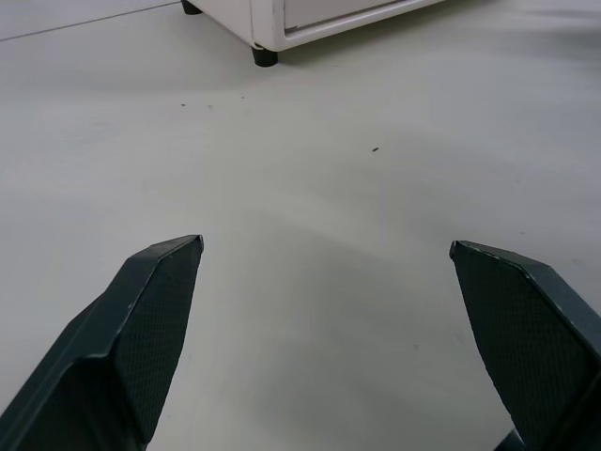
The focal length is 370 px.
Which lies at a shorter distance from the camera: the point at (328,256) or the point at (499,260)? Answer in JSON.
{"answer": "point at (499,260)"}
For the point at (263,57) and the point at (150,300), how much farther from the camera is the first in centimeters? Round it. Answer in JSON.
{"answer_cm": 19}
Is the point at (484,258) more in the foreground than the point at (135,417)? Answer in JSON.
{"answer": false}
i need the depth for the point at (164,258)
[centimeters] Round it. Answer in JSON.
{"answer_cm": 7}
